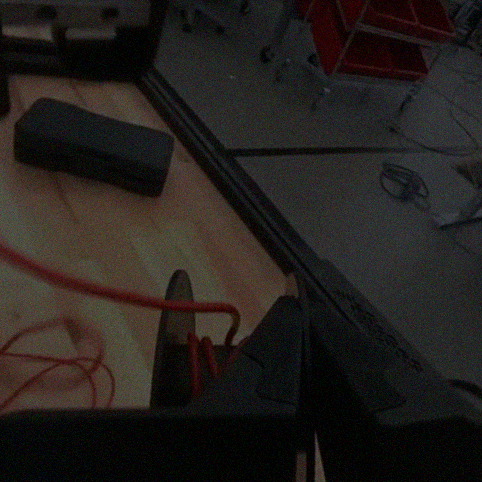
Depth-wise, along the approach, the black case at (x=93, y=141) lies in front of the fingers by 0.371 m.
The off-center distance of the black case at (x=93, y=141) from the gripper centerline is 0.190 m left.
